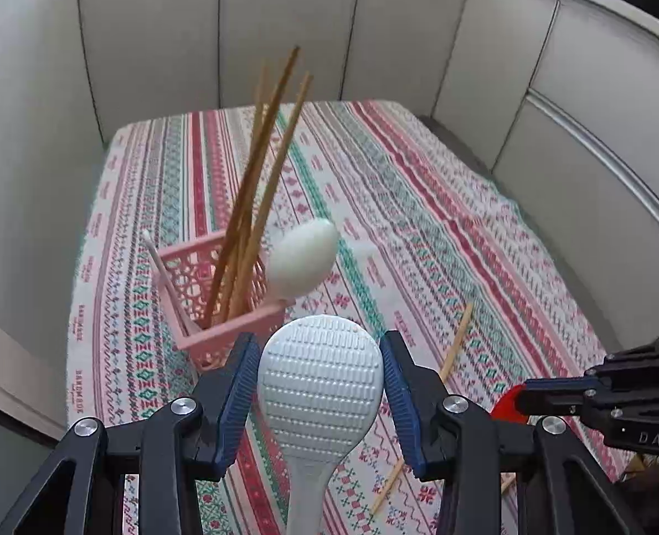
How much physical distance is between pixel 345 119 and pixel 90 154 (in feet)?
2.403

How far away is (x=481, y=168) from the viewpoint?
105.7cm

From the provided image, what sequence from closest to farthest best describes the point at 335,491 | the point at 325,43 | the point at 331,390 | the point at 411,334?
1. the point at 331,390
2. the point at 335,491
3. the point at 411,334
4. the point at 325,43

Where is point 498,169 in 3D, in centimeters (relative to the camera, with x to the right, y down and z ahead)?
(55.4, -31.4, 97.8)

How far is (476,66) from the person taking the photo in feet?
3.007

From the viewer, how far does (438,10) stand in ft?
2.808

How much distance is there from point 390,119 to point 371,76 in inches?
21.20

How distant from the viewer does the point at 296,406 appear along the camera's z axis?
0.337ft

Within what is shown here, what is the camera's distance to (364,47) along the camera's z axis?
0.916m

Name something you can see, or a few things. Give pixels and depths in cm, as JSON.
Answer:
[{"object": "white spoon", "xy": [303, 257], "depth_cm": 19.2}, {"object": "pink lattice basket", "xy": [199, 285], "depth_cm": 25.5}, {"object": "white dimpled rice paddle", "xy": [318, 395], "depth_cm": 10.2}]

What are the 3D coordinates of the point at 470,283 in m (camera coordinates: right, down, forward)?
(0.164, 0.020, 0.371)

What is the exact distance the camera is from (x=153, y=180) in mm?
414

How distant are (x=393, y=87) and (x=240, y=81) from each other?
537 mm

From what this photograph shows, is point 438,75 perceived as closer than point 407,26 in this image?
No

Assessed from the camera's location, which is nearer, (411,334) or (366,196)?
(411,334)

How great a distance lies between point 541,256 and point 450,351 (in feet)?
0.772

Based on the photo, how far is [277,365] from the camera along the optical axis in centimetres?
10.7

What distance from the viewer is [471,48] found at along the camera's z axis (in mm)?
909
